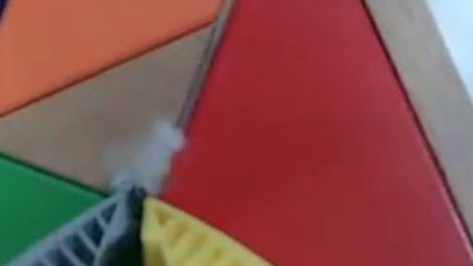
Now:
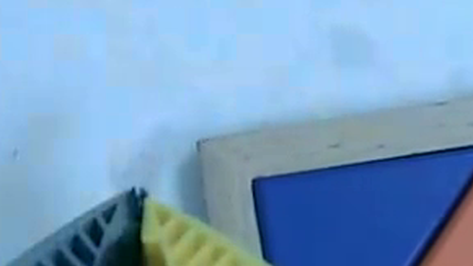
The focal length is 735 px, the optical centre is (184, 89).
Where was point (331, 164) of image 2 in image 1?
out of view
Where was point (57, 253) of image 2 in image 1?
on the gripper
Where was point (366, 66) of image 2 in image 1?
out of view
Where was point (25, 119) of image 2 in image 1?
out of view
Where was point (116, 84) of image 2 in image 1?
out of view
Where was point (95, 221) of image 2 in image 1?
on the gripper
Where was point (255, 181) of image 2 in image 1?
out of view
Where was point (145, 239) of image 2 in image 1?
on the gripper
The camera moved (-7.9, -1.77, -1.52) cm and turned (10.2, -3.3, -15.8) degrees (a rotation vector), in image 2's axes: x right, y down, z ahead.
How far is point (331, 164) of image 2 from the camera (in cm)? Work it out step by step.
In image 1: out of view, so can't triangulate
Depth by eye ≈ 14.9 cm
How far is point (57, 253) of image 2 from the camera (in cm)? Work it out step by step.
In image 1: it moves with the camera, so can't triangulate
Depth by eye ≈ 10.8 cm
